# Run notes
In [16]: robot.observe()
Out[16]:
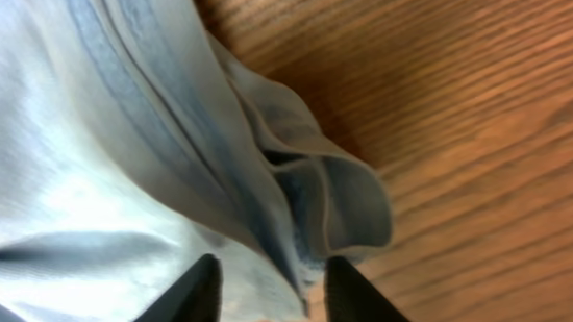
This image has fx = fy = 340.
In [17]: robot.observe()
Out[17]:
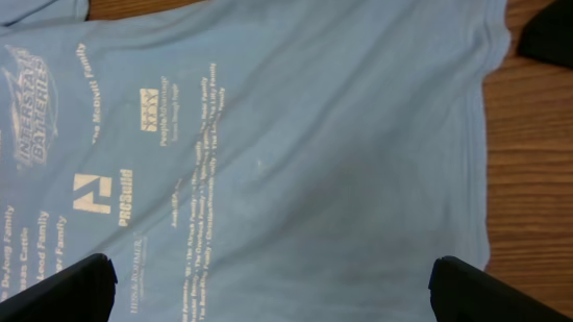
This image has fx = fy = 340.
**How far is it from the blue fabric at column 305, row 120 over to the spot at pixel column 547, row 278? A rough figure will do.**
About 23 centimetres.

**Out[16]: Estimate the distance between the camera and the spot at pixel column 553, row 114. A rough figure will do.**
About 11 centimetres.

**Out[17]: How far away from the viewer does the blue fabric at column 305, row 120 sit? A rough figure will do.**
About 30 centimetres.

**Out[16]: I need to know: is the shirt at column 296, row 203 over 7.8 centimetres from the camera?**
Yes.

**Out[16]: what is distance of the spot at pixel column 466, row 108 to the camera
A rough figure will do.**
About 11 centimetres.

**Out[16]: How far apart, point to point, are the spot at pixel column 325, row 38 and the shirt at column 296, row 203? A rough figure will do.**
About 5 centimetres.

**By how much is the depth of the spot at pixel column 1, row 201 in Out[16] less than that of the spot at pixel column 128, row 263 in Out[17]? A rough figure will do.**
23 centimetres.

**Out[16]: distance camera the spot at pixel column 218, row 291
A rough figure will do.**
About 10 centimetres.

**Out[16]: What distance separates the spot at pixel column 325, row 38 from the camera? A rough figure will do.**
About 10 centimetres.

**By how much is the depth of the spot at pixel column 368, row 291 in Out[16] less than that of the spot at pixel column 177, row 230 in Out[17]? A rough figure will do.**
25 centimetres.

